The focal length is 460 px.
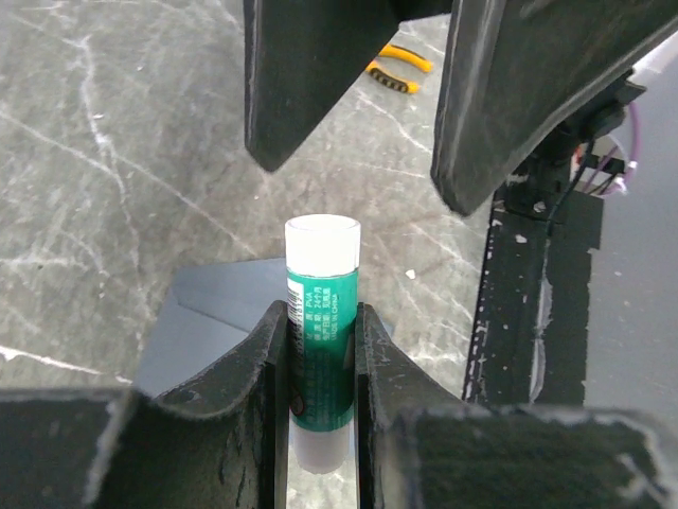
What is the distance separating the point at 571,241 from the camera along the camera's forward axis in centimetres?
49.9

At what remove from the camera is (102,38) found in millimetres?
550

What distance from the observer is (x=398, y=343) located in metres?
0.451

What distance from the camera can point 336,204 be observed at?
0.498 m

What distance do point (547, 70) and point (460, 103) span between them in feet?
0.067

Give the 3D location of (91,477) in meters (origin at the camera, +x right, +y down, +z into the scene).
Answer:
(-0.017, 0.015, 0.031)

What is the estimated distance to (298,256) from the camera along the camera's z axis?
0.115 metres

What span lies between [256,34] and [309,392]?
0.103 metres

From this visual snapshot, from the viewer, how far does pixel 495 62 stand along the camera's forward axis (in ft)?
0.255

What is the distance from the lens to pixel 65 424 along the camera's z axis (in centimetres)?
3.3

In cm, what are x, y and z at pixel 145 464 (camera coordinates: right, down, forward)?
(-1.6, 1.7, 3.7)

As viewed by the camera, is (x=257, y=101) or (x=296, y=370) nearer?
(x=296, y=370)

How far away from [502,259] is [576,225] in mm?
100

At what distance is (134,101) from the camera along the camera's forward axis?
52.3 centimetres

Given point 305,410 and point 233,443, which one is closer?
point 233,443

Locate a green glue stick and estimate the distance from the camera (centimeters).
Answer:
(323, 306), 11.8 centimeters

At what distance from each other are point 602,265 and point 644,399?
14.1 centimetres

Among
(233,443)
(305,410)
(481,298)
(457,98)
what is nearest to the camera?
(233,443)
